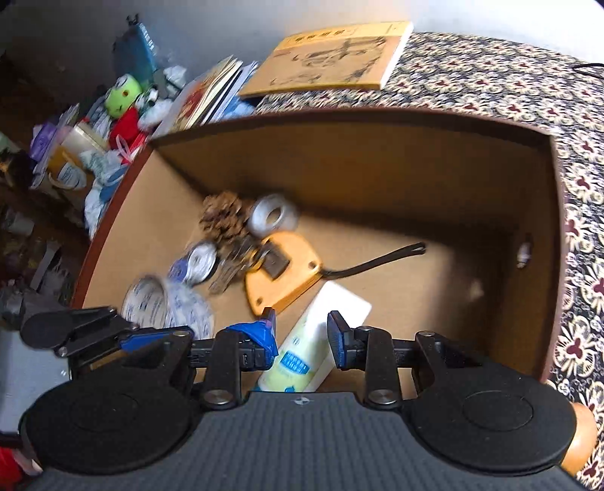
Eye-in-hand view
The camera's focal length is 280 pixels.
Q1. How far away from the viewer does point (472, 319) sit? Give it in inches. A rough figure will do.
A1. about 6 inches

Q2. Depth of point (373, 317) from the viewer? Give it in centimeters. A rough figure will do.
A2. about 19 centimeters

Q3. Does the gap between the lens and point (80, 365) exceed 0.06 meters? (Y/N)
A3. Y

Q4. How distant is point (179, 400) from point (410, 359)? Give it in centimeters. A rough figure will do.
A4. about 7 centimeters

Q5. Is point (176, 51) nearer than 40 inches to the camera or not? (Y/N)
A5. Y

